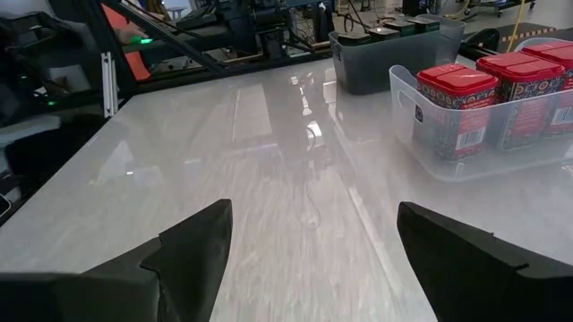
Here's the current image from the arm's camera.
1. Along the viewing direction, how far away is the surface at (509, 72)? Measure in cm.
Approximately 26.9 cm
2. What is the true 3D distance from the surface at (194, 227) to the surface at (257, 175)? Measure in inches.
Approximately 9.9 in
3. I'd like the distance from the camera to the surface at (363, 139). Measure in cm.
Approximately 36.0 cm
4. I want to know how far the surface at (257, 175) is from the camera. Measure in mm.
Approximately 331 mm
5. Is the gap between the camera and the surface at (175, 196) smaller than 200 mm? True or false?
False
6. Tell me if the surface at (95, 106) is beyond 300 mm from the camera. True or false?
True
